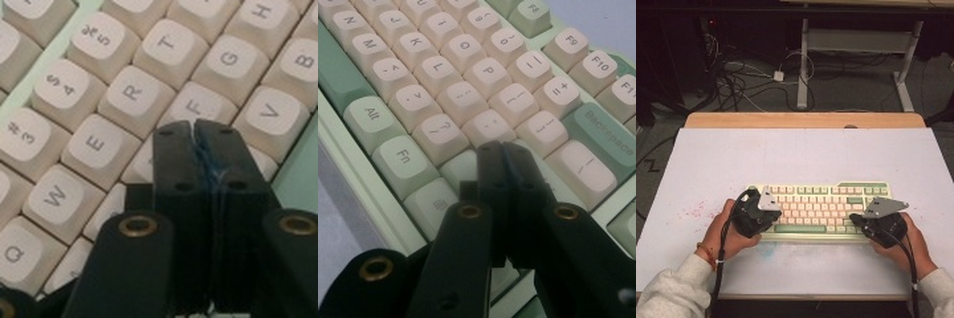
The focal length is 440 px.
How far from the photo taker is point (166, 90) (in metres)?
0.133

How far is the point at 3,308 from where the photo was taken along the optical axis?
63 millimetres

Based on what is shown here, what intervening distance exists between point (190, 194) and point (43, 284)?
0.189ft

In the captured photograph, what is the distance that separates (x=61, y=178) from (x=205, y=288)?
0.055m

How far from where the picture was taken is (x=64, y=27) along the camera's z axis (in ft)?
0.484

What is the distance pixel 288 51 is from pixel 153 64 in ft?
0.130

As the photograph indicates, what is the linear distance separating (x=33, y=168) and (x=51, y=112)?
0.017 meters

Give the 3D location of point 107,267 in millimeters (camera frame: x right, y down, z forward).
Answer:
(-8, 17, 68)

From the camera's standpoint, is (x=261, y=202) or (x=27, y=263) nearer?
(x=261, y=202)

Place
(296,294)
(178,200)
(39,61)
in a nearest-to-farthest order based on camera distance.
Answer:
(296,294) → (178,200) → (39,61)

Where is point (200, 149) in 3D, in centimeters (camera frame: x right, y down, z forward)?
(1.0, -0.2, 10.4)

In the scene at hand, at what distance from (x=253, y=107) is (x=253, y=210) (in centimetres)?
4.9

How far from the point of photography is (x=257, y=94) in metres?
0.128

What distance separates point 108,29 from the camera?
0.137 m

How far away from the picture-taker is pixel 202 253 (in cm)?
8.8

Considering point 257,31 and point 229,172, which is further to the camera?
point 257,31

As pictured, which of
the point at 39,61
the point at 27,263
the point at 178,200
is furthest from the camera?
the point at 39,61

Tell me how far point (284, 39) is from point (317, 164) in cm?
4.2

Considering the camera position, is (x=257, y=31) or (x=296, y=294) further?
(x=257, y=31)

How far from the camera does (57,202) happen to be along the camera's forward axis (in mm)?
123

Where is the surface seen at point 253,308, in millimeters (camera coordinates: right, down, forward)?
(19, 30, 86)

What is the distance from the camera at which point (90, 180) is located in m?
0.127

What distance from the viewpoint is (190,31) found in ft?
0.448
